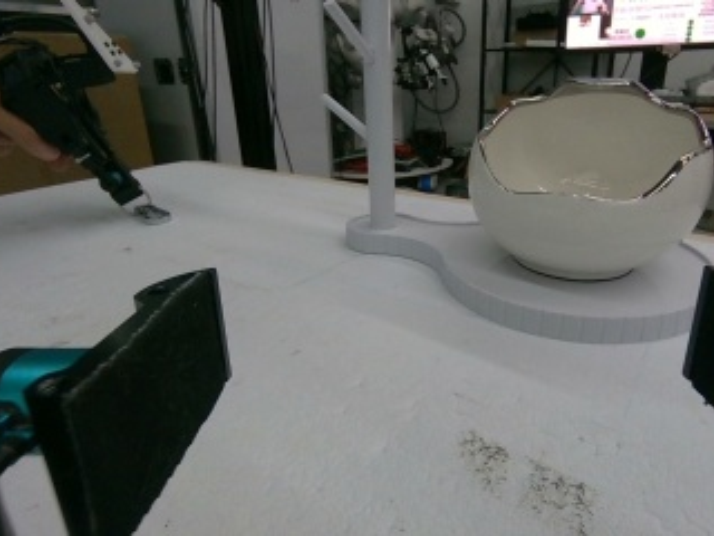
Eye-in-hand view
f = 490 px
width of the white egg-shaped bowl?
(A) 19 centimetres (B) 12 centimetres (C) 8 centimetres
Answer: B
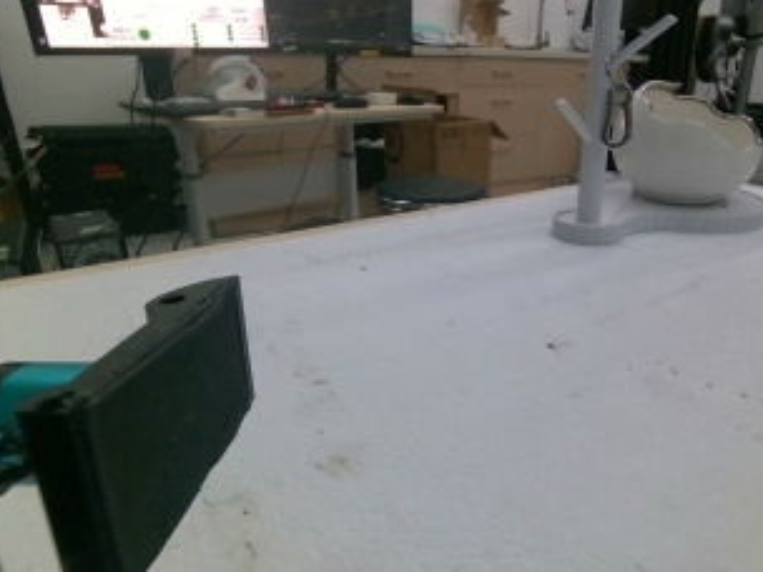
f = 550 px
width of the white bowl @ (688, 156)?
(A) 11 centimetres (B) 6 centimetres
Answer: A
